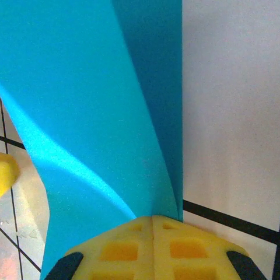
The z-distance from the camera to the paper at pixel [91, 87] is 3.2 in.
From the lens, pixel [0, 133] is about 6.4 in away.
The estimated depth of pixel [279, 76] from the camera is 1.9 in.
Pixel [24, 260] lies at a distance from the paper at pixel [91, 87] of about 6.5 in.
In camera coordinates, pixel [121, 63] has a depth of 2.8 in.
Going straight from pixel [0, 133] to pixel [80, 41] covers 4.6 in.
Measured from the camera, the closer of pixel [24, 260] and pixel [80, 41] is pixel [80, 41].
